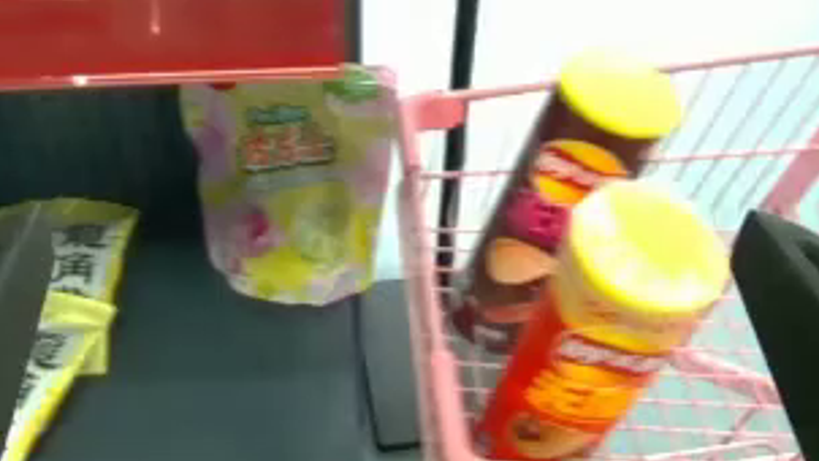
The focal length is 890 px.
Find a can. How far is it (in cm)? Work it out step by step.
Position in the image: (638, 283)
Edge pixels: (539, 306), (665, 363)
Span in the image = √((665 - 539)² + (363 - 306)²) = 138 px
Real span ≈ 6.2 cm
Distance = focal length · real span / span in the image = 890 · 6.2 / 138 = 40.0 cm
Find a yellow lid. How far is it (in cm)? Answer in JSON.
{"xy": [622, 96], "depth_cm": 47.0}
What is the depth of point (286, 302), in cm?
75.0
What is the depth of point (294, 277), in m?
0.736
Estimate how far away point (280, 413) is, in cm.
69.4
